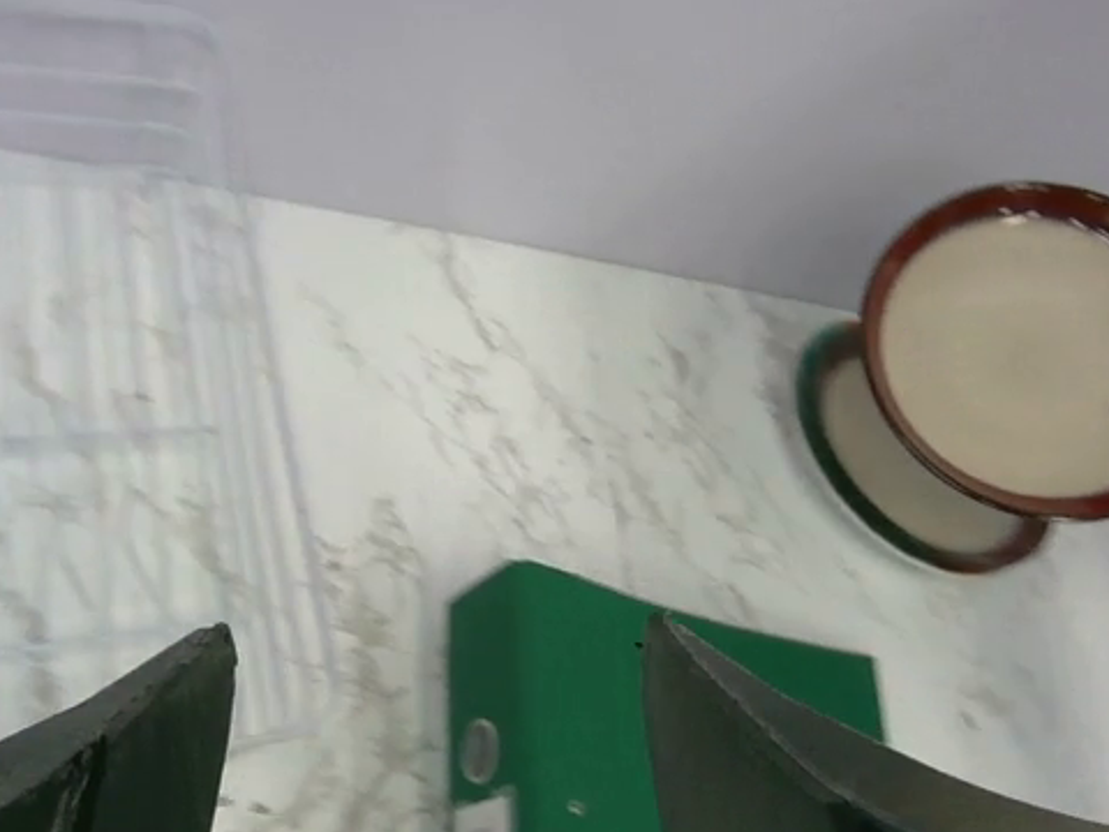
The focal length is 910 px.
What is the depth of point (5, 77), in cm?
51.0
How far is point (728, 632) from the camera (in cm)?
51.3
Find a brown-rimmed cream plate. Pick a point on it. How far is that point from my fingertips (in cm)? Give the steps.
Where the fingertips would meet: pixel (435, 647), depth ≈ 14.9 cm
Brown-rimmed cream plate: pixel (1020, 301), depth ≈ 52.9 cm
Ahead = object depth − fingertip depth = 52.9 − 14.9 = 38.0 cm
Right of the fingertips ≈ 34.1 cm
Down from the fingertips ≈ -15.6 cm
Total distance = √(ahead² + right² + down²) = √(38.0² + 34.1² + (-15.6)²) = 53.4 cm
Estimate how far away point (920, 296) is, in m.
0.53
